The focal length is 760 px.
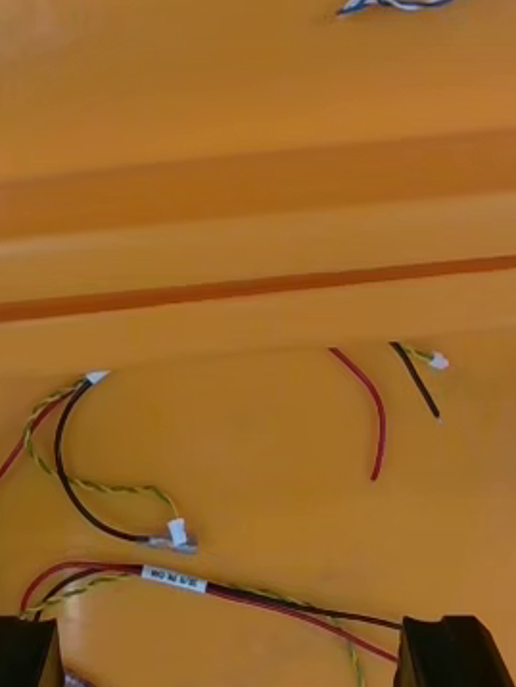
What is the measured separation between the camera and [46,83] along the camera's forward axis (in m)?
0.216

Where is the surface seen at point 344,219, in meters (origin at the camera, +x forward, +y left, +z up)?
(0.169, -0.019, 0.028)

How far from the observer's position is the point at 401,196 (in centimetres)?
17.2

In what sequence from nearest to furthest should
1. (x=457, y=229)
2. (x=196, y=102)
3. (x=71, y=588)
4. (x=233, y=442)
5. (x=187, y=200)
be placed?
(x=457, y=229), (x=187, y=200), (x=196, y=102), (x=233, y=442), (x=71, y=588)

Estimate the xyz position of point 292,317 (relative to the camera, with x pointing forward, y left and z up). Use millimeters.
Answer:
(177, -8, 6)

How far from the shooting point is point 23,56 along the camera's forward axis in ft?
0.699

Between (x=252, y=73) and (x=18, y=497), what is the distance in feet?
0.539

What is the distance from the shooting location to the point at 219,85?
0.217 meters

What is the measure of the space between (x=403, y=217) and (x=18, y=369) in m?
0.097

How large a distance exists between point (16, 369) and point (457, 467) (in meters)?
0.154

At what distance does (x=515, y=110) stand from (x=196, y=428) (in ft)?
0.466

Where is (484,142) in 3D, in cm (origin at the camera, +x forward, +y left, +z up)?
(21.9, -6.6, 5.9)

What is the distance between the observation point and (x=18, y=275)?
17.3 cm

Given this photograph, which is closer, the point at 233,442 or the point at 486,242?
the point at 486,242

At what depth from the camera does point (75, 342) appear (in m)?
0.179

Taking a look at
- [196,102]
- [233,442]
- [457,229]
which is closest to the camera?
[457,229]

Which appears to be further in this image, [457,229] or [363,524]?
[363,524]

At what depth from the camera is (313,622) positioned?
11.26 inches

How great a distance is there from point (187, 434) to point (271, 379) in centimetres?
3.5

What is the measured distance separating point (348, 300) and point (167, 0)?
104 millimetres

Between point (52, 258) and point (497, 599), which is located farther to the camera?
point (497, 599)

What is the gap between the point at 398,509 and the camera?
0.884 ft

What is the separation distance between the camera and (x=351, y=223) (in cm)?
17.0
